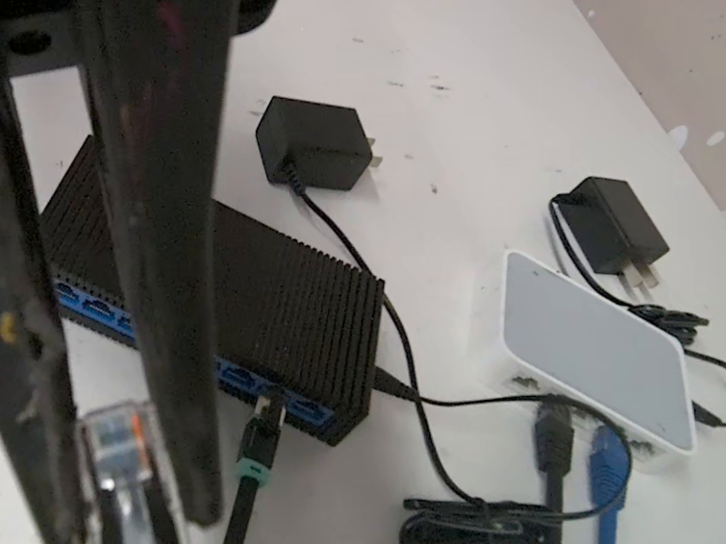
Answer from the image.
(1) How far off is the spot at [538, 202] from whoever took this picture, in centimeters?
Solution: about 44.7cm
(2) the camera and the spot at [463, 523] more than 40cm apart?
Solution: no
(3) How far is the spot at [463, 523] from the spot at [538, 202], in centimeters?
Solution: about 23.4cm
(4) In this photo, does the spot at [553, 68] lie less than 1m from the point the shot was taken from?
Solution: yes
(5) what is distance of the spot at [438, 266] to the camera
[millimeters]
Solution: about 363mm
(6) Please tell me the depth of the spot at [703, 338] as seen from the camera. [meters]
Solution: about 0.444m
